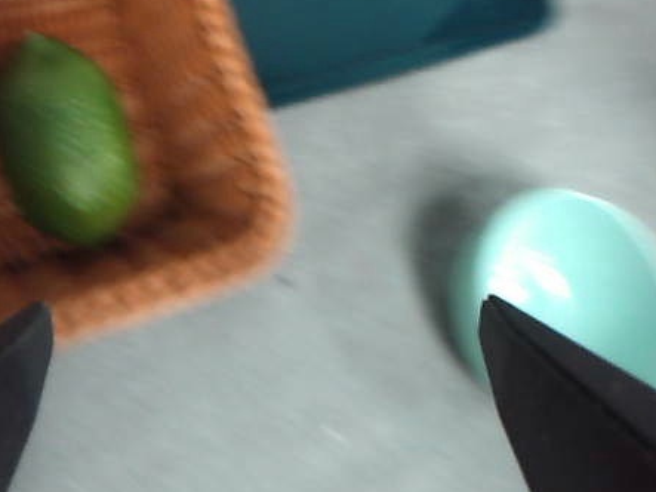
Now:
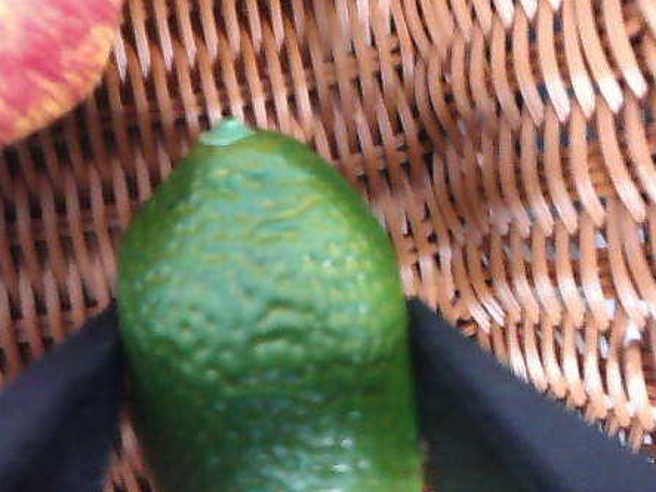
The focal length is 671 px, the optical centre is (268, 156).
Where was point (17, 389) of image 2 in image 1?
on the gripper
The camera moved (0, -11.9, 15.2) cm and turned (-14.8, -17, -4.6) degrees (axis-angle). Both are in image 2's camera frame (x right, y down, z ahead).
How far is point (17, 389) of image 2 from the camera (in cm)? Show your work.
In image 1: it moves with the camera, so can't triangulate
Estimated depth ≈ 9.0 cm
